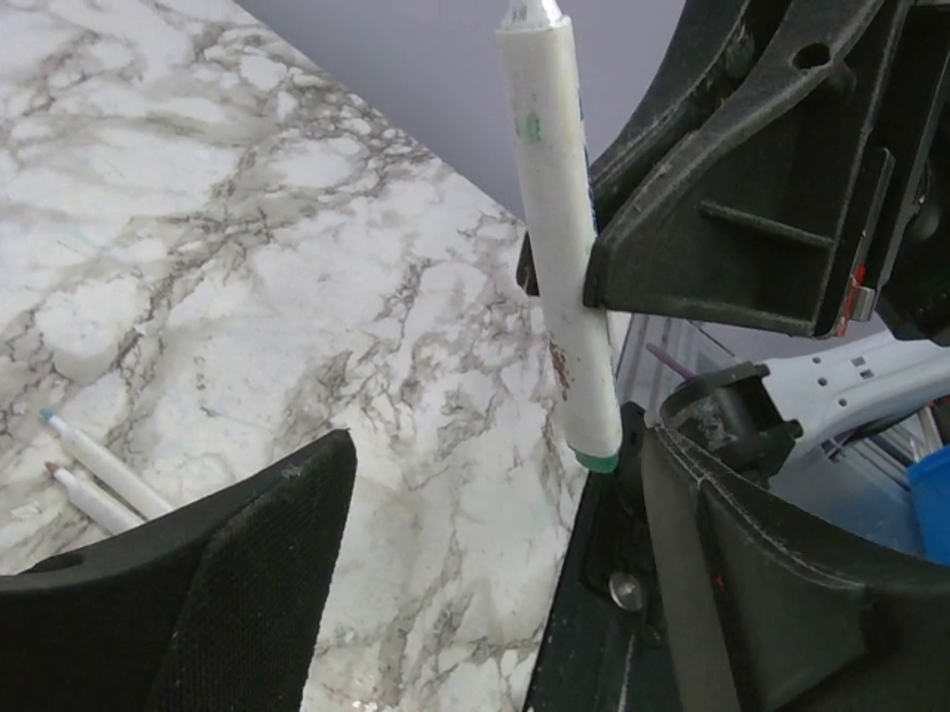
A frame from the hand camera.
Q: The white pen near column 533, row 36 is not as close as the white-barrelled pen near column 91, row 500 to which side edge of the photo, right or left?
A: left
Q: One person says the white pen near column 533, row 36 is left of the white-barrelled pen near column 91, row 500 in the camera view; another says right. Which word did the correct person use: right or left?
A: right
